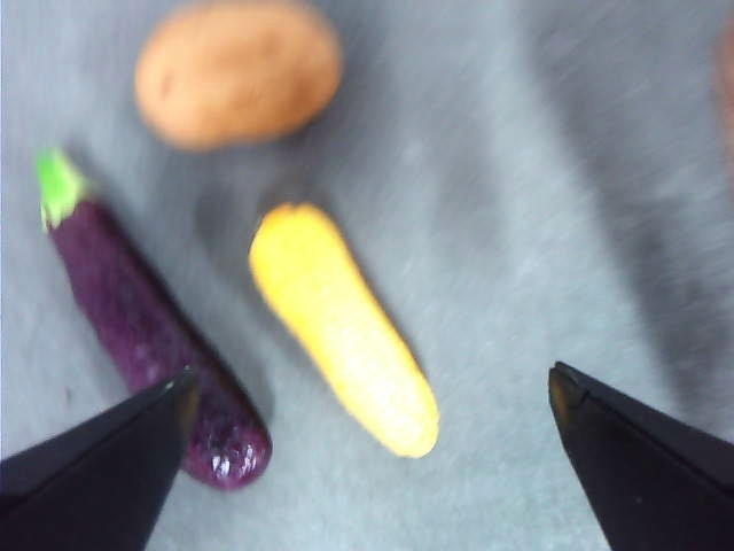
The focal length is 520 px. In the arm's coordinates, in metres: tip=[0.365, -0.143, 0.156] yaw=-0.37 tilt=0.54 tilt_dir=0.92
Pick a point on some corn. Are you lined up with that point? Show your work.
Corn: at (342, 327)
Where the gripper would land: (338, 372)
Gap right in the picture ≈ 0.002 m
Gap up in the picture ≈ 0.020 m
Picture right, in the arm's axes = (cos(yaw), sin(yaw)) = (cos(-0.37), sin(-0.37)) = (0.932, -0.362)
Picture up, in the arm's axes = (-sin(yaw), cos(yaw)) = (0.362, 0.932)
Move = gap right × picture right + gap up × picture up = 0.002 × (0.932, -0.362) + 0.020 × (0.362, 0.932) = (0.009, 0.018) m
Target = tip + move = (0.365, -0.143) + (0.009, 0.018) = (0.374, -0.125) m
Length of the move = √(0.009² + 0.018²) = 0.02012 m
Lined up (within 0.02 m)? 0.02012 ≥ 0.02, so no
